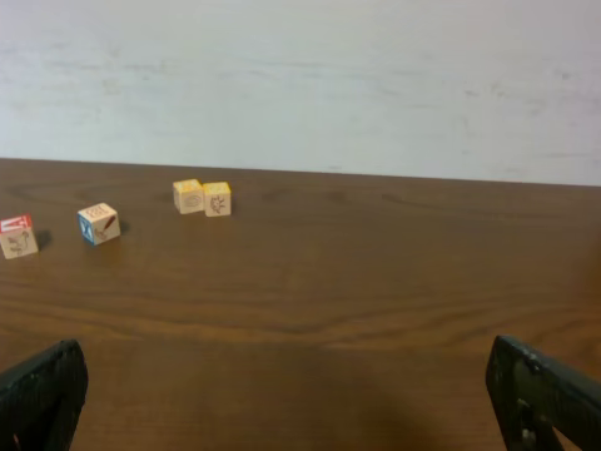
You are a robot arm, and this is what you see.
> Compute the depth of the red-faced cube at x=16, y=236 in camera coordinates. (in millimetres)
approx. 374 millimetres
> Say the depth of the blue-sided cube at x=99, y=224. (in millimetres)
approx. 401 millimetres
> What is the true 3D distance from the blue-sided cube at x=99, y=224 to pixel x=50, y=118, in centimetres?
approx. 26.1 centimetres
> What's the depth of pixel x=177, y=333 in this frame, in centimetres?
approx. 31.7 centimetres
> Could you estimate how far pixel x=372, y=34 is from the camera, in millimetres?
approx. 518 millimetres
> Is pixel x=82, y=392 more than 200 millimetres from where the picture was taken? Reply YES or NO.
NO
